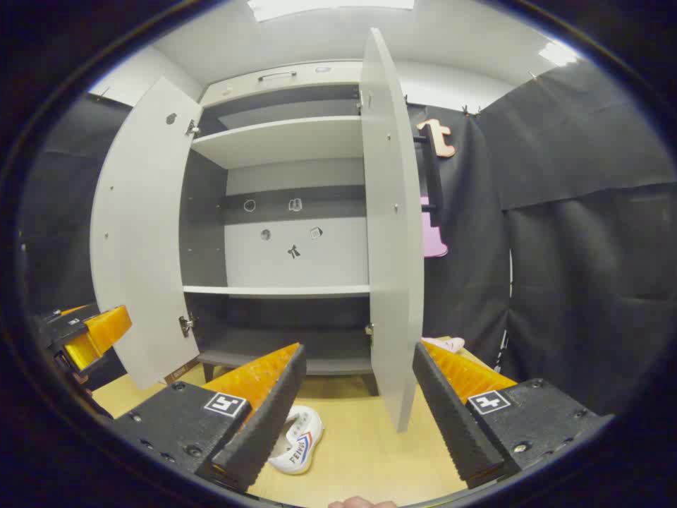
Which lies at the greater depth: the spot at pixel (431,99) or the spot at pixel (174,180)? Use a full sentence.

Between the spot at pixel (431,99) and the spot at pixel (174,180), the object deeper in the scene is the spot at pixel (431,99).

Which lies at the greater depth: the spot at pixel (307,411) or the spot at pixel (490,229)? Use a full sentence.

Between the spot at pixel (307,411) and the spot at pixel (490,229), the object deeper in the scene is the spot at pixel (490,229).

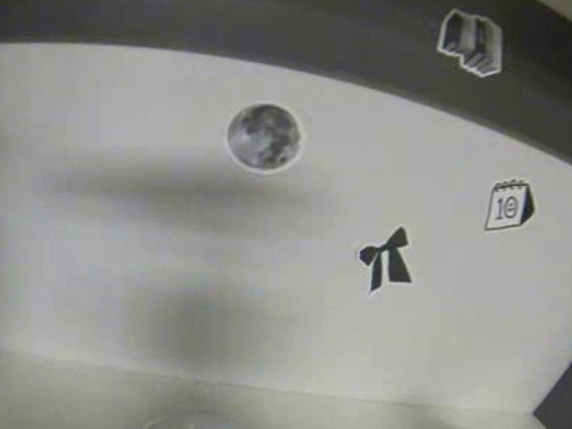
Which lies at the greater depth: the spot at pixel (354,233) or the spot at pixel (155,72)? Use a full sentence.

Between the spot at pixel (354,233) and the spot at pixel (155,72), the object deeper in the scene is the spot at pixel (354,233).

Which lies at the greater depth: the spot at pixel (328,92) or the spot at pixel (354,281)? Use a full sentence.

Between the spot at pixel (328,92) and the spot at pixel (354,281), the object deeper in the scene is the spot at pixel (354,281).

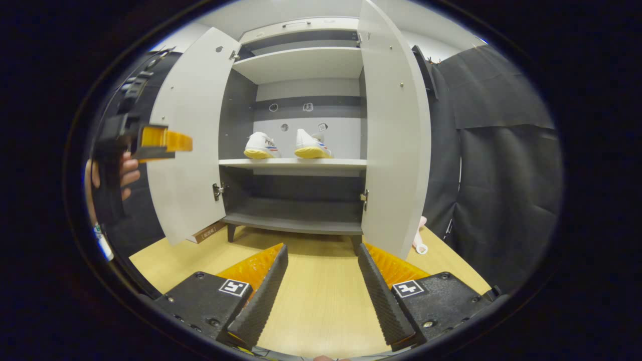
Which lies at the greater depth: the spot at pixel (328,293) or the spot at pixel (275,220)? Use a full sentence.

Between the spot at pixel (328,293) and the spot at pixel (275,220), the object deeper in the scene is the spot at pixel (275,220).

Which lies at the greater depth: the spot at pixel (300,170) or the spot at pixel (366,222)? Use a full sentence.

Between the spot at pixel (300,170) and the spot at pixel (366,222), the object deeper in the scene is the spot at pixel (300,170).

